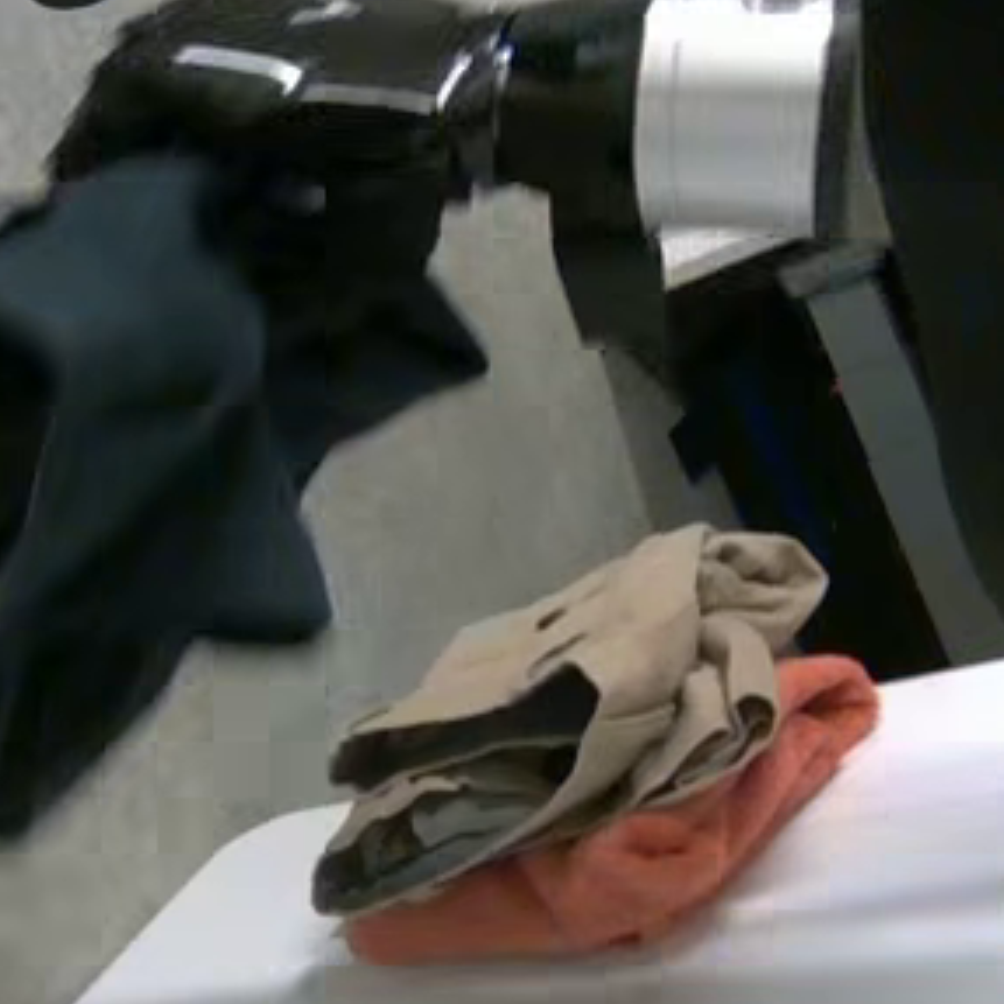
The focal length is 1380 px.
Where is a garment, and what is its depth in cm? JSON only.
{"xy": [610, 697], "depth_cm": 53.2}
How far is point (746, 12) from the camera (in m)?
0.331
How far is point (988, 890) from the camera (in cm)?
51.2
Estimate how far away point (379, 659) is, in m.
1.158
